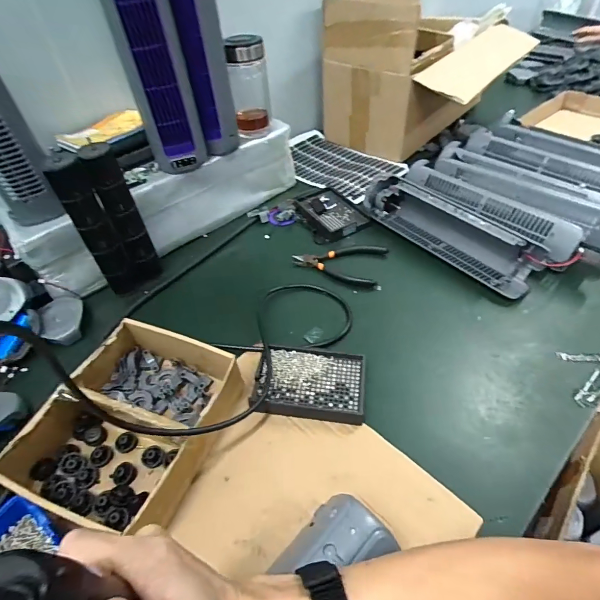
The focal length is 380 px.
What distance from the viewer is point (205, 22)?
1.763 feet

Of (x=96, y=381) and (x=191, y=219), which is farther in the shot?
(x=191, y=219)

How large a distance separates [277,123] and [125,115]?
26.8cm

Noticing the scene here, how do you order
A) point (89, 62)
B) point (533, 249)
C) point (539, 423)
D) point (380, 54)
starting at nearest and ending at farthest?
1. point (539, 423)
2. point (533, 249)
3. point (89, 62)
4. point (380, 54)

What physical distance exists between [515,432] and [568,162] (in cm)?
51.0

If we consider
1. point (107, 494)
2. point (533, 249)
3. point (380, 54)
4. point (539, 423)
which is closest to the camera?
point (107, 494)

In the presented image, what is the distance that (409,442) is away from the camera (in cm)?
42.6

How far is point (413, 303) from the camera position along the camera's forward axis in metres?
0.559

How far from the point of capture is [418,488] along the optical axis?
389mm

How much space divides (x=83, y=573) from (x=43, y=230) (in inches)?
19.74

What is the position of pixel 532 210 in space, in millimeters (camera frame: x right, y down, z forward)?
(355, -137, 580)

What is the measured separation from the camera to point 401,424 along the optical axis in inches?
17.44

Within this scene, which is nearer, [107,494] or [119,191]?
[107,494]

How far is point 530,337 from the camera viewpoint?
0.506 m

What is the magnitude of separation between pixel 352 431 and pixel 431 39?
828 millimetres

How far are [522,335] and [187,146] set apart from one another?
564 millimetres

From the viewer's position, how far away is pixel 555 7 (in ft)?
4.481

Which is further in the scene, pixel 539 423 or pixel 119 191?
pixel 119 191

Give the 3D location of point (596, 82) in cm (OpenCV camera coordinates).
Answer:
(76.8, -56.5, 98.5)

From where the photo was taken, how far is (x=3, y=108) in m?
0.452

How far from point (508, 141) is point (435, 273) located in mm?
354

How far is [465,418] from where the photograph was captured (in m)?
0.446

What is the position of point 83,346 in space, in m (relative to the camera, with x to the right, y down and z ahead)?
(-0.316, 0.068, 0.555)
